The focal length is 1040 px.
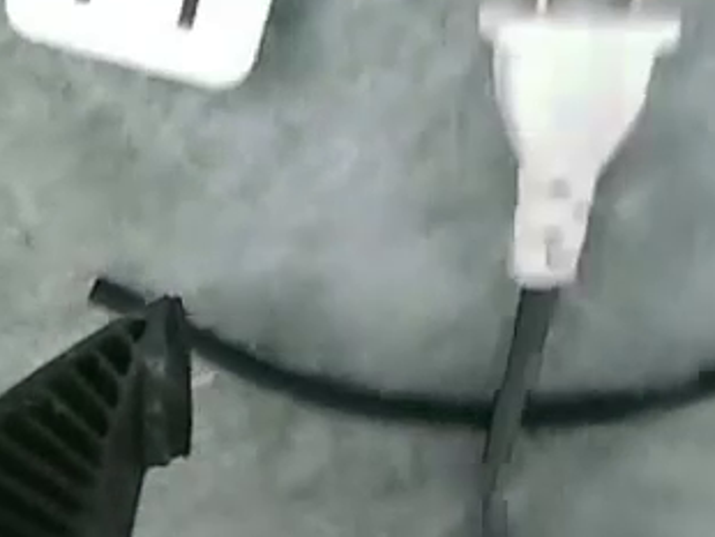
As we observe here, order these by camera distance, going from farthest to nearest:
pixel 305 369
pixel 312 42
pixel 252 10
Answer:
pixel 305 369 > pixel 312 42 > pixel 252 10

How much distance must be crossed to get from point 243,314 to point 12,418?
6.3 centimetres

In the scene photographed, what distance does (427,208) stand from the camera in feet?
0.522

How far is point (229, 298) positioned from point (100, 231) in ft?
0.076

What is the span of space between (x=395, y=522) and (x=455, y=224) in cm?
6.0

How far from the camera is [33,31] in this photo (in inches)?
4.55

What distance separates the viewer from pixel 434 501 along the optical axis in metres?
0.189

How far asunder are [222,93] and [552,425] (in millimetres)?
79

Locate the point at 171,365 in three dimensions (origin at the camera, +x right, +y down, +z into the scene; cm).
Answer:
(-2.2, 1.2, 12.4)

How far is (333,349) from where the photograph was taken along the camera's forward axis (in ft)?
0.563

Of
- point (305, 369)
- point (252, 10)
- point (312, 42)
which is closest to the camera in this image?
point (252, 10)

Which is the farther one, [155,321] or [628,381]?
[628,381]

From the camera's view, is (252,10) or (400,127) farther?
(400,127)

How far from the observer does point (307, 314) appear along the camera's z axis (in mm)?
168

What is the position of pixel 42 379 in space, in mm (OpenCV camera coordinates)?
(-34, 12, 113)

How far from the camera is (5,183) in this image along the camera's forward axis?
152 mm

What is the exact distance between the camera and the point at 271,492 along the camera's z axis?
7.31 inches

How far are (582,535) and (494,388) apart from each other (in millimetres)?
37

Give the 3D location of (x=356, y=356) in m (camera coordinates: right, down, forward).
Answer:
(0.000, 0.014, 0.172)

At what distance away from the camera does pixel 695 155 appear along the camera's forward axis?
157 millimetres

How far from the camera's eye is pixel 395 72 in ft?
0.484

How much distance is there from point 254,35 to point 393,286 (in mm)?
59

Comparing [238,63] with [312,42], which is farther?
[312,42]
